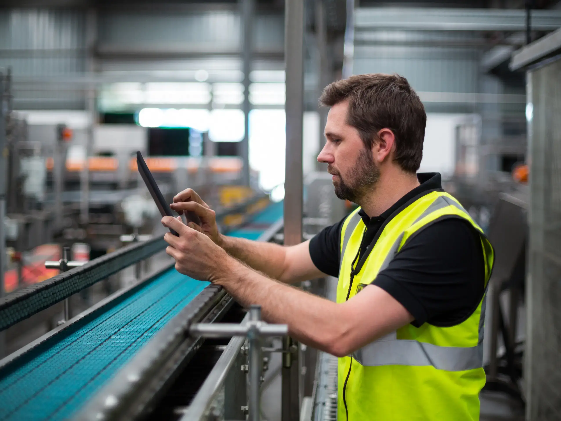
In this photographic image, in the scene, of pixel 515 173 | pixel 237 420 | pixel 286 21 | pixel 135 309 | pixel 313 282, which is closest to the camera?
pixel 237 420

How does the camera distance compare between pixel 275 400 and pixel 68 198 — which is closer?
pixel 275 400

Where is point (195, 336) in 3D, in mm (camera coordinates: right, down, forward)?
(-156, 231, 927)

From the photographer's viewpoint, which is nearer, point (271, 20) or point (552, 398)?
point (552, 398)

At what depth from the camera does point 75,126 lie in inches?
529

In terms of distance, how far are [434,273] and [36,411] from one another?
2.73 ft

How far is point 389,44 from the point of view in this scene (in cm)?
550

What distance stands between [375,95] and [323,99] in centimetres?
18

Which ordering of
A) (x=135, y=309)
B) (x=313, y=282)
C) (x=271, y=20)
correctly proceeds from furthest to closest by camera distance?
(x=271, y=20), (x=313, y=282), (x=135, y=309)

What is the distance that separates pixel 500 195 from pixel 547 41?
1.99 m

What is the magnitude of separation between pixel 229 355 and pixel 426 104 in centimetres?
1461

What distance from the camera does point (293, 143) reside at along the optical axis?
77.6 inches

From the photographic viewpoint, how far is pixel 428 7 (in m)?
14.1

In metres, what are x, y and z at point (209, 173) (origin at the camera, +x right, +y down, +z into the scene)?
(-1.06, -0.56, 7.56)

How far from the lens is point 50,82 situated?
7.36 metres

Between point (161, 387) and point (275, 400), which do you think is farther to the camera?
point (275, 400)

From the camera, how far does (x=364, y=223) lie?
58.9 inches

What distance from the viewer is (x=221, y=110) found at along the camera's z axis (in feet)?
48.2

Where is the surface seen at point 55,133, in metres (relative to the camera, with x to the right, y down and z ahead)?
(-2.47, -0.84, 5.55)

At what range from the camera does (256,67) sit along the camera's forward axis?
14531 mm

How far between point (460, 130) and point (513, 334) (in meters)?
8.28

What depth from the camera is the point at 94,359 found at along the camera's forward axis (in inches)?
41.5

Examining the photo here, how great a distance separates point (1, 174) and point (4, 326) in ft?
7.70
